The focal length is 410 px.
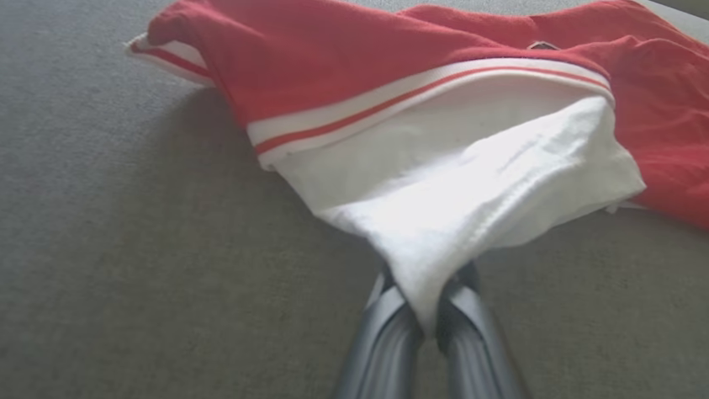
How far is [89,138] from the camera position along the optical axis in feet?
0.556

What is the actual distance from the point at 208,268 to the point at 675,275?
184 mm

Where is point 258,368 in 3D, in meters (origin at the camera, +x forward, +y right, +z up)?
(0.131, -0.028, -0.051)

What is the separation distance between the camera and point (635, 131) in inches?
7.20

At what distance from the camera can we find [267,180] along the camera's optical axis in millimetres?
164

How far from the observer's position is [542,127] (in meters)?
0.134

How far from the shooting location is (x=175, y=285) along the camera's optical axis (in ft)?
0.465

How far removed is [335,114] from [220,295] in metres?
0.072

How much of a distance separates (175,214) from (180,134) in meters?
0.036

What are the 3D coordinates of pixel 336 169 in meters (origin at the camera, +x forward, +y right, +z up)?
(0.147, -0.005, 0.010)

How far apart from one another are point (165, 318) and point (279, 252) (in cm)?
3.9

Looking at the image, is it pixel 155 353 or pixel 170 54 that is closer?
pixel 155 353

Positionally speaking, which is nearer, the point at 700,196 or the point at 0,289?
the point at 0,289

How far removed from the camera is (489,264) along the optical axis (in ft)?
0.497

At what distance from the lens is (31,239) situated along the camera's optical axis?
0.483ft

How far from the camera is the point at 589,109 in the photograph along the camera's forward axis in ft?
0.462

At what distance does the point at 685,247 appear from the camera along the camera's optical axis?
0.162 m

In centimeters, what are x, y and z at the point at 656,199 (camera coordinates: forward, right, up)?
(16.4, 13.5, 0.0)

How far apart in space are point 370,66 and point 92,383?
0.440 ft

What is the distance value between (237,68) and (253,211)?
0.050 meters
